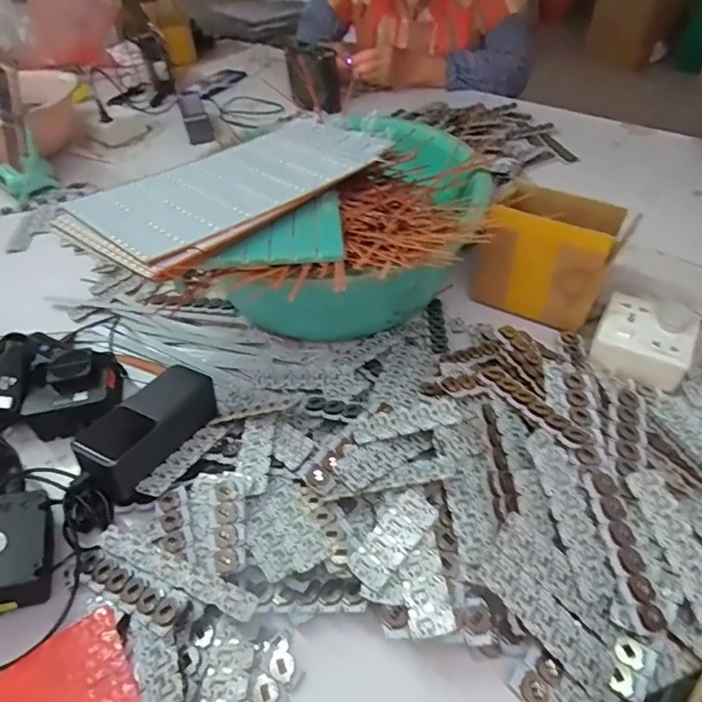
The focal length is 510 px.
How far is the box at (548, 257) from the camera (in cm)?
57.1
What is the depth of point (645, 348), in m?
0.520
